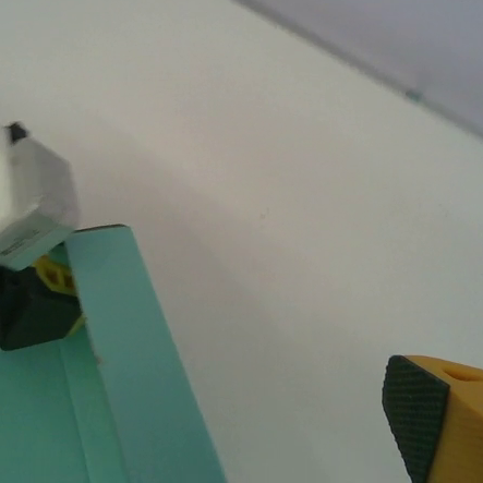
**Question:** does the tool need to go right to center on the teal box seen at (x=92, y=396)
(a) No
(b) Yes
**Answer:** a

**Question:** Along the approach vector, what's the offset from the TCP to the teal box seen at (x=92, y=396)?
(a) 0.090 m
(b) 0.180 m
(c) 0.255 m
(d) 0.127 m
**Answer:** d

